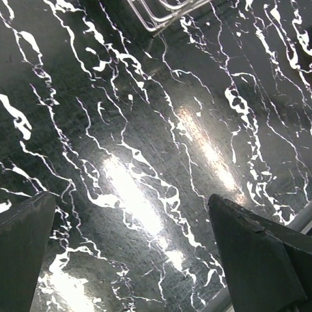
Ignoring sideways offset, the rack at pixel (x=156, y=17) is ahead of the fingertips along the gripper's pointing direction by eleven inches.
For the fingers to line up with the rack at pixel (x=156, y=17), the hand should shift one inch to the right.
